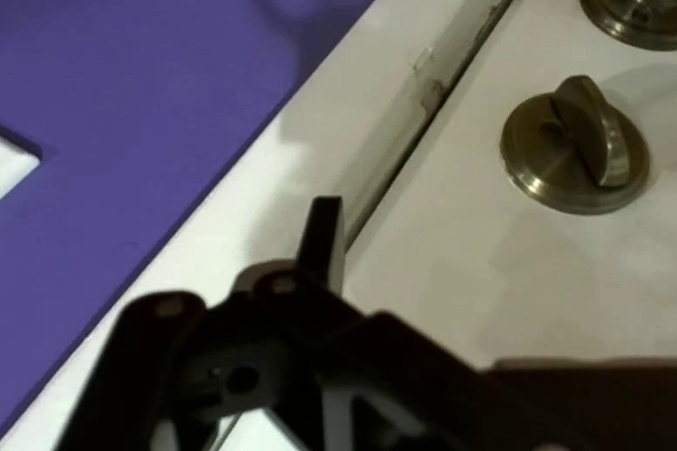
- Swinging the camera right or left: which one points it more at the brass thumb-turn lock?
- right
- The brass thumb-turn lock would fall on which page of a book spread, right or left, if the image is printed mirrored?
- left
